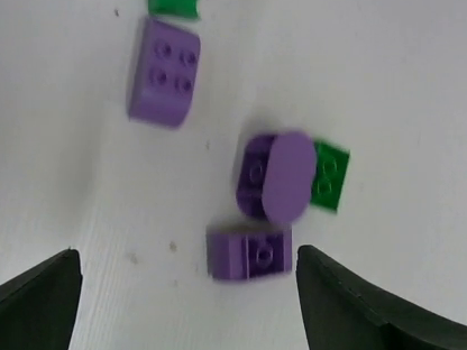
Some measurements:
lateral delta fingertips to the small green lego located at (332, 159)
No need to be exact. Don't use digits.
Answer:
Four inches to the right.
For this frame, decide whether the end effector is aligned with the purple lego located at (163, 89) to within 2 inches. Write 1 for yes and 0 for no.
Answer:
1
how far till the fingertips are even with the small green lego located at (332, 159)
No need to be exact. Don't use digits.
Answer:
Six inches.
